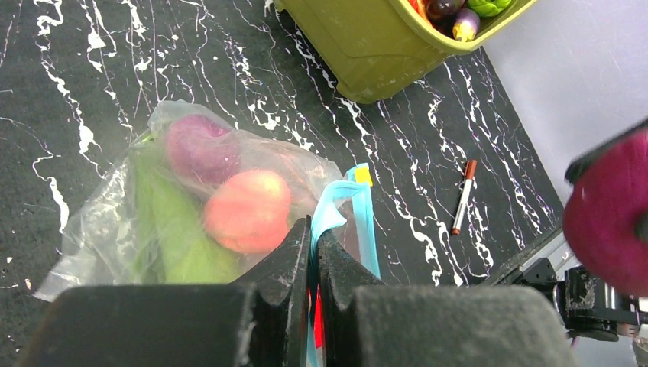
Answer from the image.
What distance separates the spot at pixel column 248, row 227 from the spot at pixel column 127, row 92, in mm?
216 mm or so.

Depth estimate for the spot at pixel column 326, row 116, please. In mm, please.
About 447 mm from the camera.

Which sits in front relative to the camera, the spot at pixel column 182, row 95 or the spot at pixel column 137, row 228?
That would be the spot at pixel column 137, row 228.

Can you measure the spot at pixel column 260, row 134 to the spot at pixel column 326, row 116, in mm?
Around 101 mm.

